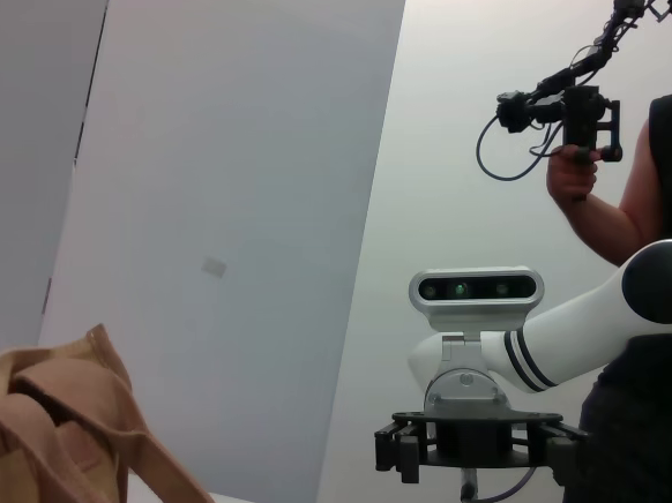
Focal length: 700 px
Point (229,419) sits 93.9 cm from the camera.
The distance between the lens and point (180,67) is 88.5 cm.
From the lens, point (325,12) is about 93.7 cm away.
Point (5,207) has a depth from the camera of 75.6 cm.
